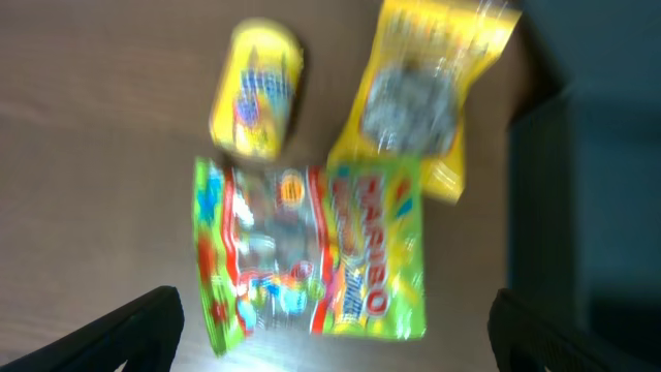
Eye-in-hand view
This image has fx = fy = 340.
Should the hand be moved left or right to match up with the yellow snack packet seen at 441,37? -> Right.
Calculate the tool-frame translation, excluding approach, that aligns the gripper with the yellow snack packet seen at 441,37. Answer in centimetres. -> Right by 9.1 cm and up by 6.1 cm.
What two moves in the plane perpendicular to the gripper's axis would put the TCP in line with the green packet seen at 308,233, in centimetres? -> Left by 1.9 cm and down by 7.7 cm.
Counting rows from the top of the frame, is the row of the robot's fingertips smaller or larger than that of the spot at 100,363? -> Smaller.
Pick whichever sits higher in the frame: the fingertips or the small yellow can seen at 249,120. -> The small yellow can seen at 249,120.
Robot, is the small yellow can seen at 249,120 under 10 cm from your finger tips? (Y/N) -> N.
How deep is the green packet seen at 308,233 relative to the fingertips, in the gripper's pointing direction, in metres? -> 0.150 m.
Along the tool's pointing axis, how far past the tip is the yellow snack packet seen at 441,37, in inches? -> 9.3 in.
